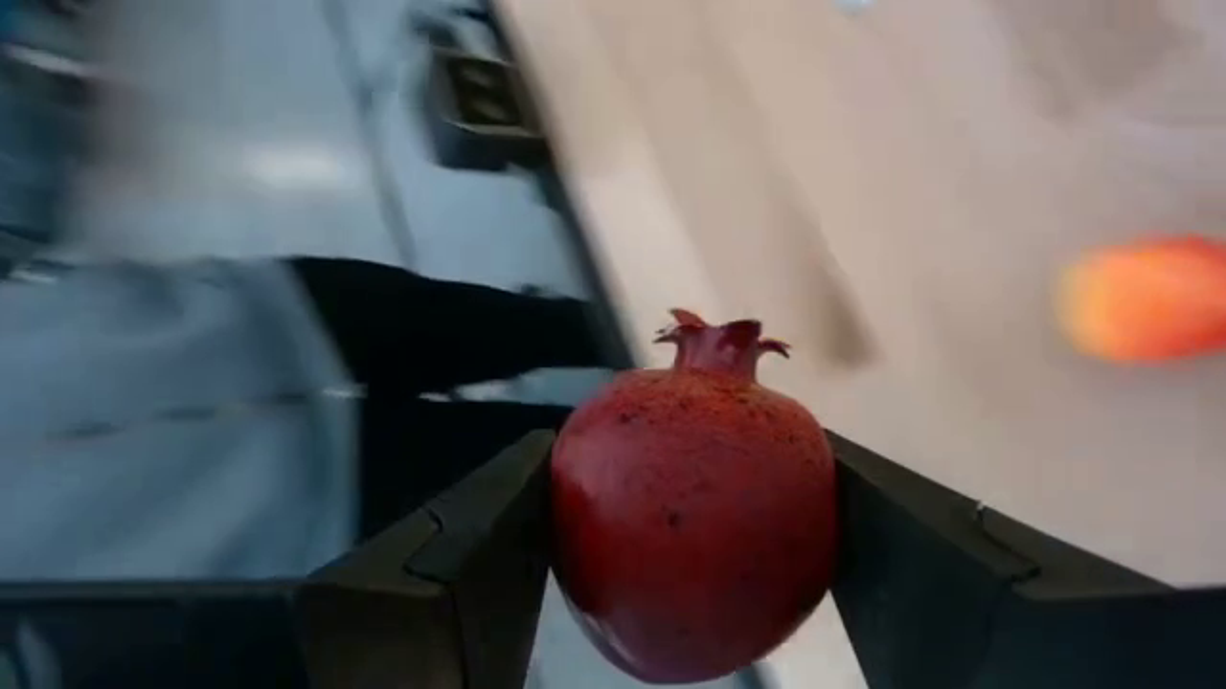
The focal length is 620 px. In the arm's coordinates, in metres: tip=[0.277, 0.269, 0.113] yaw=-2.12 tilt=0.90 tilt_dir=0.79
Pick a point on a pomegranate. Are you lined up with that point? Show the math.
Pomegranate: at (694, 502)
Going straight down, the gripper lands at: (943, 372)
Gap right in the image ≈ 0.022 m, ignoring height (the point only appears left of the landing spot because of the viewpoint)
Gap up in the image ≈ 0.003 m
Image right, in the arm's axes = (cos(yaw), sin(yaw)) = (cos(-2.12), sin(-2.12)) = (-0.522, -0.853)
Image up, in the arm's axes = (-sin(yaw), cos(yaw)) = (0.853, -0.522)
Move = gap right × image right + gap up × image up = 0.022 × (-0.522, -0.853) + 0.003 × (0.853, -0.522) = (-0.009, -0.020) m
Goal = tip + move = (0.277, 0.269) + (-0.009, -0.020) = (0.268, 0.249) m
Length of the move = √((-0.009)² + (-0.020)²) = 0.022 m
Lined up (within 0.02 m)? 0.022 ≥ 0.02, so no
